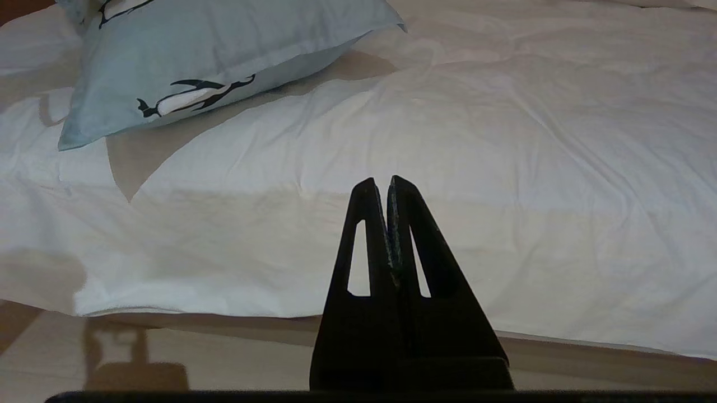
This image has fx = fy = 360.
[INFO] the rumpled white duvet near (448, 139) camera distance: 40.5 centimeters.
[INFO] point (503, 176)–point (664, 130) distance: 20.1 centimeters.
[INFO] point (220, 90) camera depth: 38.6 centimeters.
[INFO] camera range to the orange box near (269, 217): No orange box in view.
